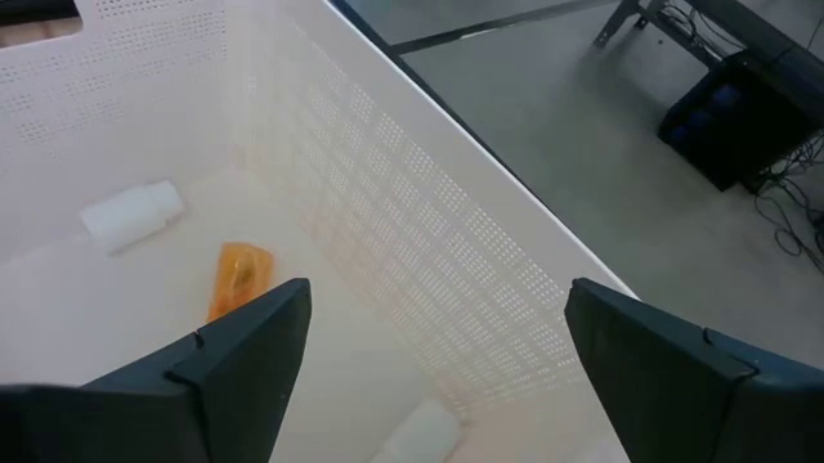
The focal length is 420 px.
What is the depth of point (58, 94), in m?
0.256
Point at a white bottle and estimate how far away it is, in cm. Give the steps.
Position in the image: (131, 211)
Edges: (123, 192), (145, 237)
Span in pixels = √((145 − 123)² + (237 − 192)²) = 50 px
True span ≈ 4.1 cm
Distance = focal length × true span / span in pixels = 420 × 4.1 / 50 = 34.4 cm
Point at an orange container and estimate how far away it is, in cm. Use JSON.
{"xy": [238, 278], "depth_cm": 32.8}
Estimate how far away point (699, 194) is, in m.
2.034
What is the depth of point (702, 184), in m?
2.083
